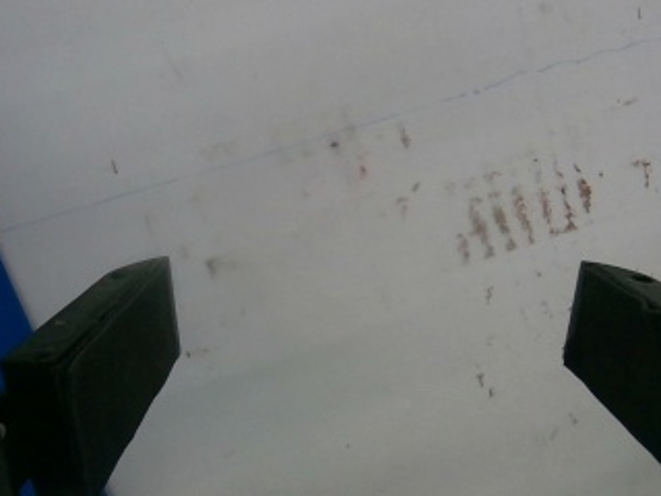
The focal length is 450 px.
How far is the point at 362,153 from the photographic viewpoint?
200 millimetres

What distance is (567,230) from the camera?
0.723ft

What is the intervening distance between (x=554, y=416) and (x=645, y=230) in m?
0.107

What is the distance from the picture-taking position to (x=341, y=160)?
200mm

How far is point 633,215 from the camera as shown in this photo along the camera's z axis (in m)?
0.224

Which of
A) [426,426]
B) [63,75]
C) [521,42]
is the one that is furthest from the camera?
[426,426]

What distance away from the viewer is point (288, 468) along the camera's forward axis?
221mm

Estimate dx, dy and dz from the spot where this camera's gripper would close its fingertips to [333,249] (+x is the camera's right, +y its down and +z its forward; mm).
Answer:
(-7, -7, 92)

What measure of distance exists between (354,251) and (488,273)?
68mm

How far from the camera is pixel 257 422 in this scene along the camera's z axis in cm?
21.4

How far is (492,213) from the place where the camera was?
0.214m

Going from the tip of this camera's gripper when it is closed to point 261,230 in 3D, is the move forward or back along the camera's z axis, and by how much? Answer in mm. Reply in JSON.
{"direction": "forward", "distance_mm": 86}

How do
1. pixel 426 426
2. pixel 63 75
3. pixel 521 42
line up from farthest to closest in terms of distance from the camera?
pixel 426 426 > pixel 521 42 > pixel 63 75

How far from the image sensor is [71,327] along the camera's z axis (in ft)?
0.224

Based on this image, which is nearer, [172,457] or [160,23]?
[160,23]

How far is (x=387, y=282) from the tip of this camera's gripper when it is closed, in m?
0.100

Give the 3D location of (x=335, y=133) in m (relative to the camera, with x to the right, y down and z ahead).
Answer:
(0.002, -0.050, 0.197)

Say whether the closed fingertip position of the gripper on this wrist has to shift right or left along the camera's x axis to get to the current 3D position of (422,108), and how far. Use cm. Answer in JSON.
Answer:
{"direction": "right", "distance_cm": 3.3}

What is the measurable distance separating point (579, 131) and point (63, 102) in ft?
0.753

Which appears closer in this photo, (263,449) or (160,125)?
(160,125)

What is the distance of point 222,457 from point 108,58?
18.5 centimetres

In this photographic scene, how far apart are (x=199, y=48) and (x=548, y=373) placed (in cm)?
22.8

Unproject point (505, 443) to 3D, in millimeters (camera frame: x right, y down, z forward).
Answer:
(92, 103, 236)

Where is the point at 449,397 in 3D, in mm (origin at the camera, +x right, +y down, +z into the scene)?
(60, 76, 227)

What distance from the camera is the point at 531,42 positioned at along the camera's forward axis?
20.3cm

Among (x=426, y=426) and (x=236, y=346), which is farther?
(x=426, y=426)

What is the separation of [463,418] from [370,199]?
123 millimetres
